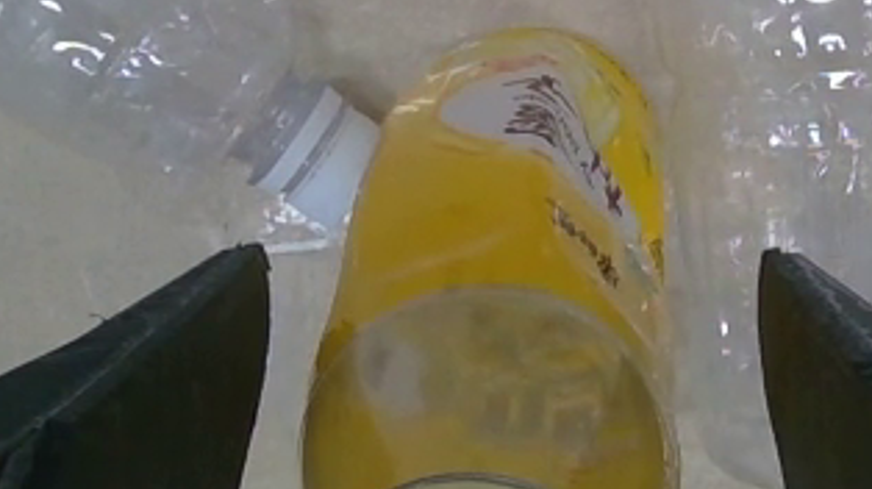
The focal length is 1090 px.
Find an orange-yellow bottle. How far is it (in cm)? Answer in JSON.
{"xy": [487, 451], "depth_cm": 10.4}
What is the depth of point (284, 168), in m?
0.27
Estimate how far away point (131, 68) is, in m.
0.26
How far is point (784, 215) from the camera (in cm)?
26.8
